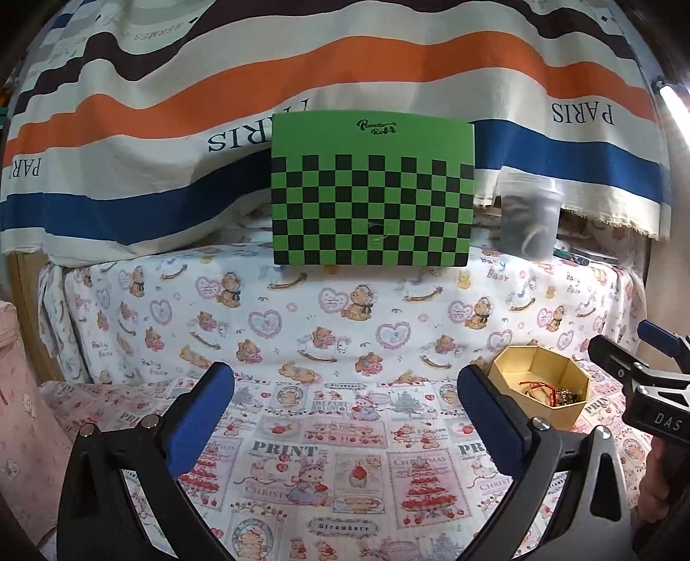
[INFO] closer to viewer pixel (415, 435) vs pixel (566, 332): pixel (415, 435)
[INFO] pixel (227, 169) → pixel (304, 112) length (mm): 123
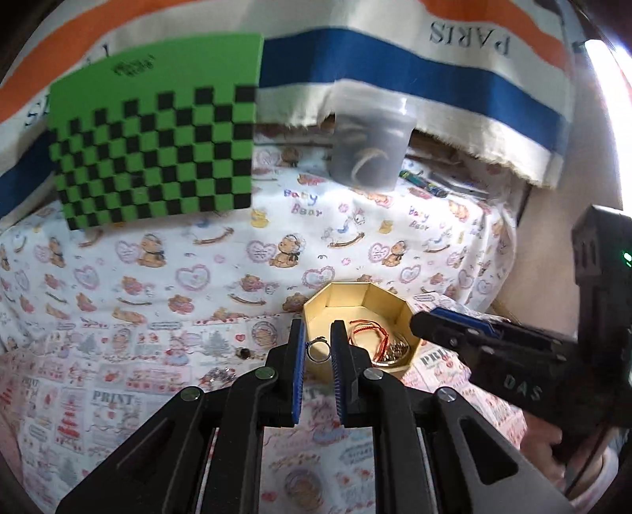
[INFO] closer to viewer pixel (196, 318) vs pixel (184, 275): pixel (184, 275)
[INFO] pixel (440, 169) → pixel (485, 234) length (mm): 133
